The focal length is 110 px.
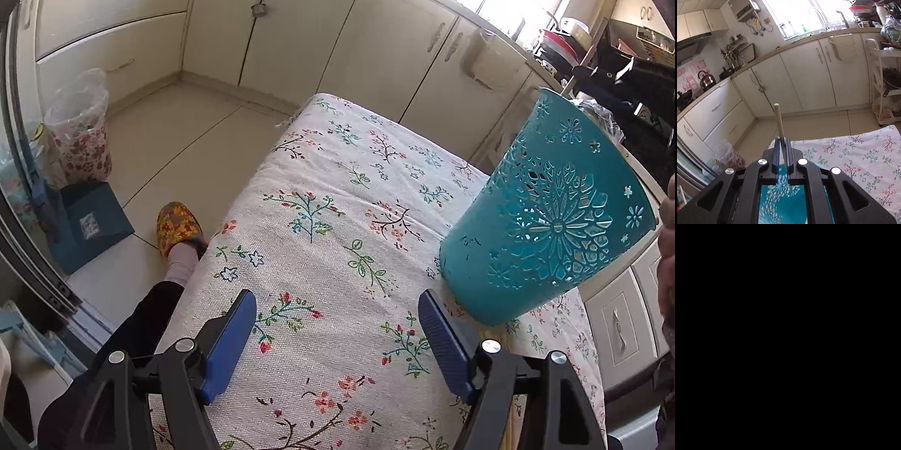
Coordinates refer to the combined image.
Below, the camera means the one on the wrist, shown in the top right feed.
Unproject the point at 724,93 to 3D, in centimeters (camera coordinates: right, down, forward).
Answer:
(-76.7, -22.6, 109.4)

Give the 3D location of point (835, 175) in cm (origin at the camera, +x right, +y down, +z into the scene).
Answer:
(3.4, 4.5, 6.1)

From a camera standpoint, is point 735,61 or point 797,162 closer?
point 797,162

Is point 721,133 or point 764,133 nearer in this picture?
point 721,133

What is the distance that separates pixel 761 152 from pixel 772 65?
34.29 inches

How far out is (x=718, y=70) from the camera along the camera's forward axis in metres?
1.483

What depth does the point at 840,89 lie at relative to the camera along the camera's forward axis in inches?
34.78

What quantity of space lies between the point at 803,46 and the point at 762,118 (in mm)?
1100

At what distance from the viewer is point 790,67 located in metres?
0.916

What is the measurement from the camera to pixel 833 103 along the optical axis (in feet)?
3.307

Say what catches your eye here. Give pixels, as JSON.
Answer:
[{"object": "white trolley rack", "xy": [889, 83]}, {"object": "single wooden chopstick", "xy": [778, 119]}]

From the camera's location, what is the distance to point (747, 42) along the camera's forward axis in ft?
4.348

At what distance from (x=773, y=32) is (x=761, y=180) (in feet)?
5.278

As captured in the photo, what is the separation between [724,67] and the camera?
1.128 metres

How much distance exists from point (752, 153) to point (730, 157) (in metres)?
0.296

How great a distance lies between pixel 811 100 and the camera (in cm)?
106.6

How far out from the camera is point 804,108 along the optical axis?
3.822 ft

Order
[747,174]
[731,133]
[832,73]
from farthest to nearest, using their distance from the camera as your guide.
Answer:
[731,133] → [832,73] → [747,174]
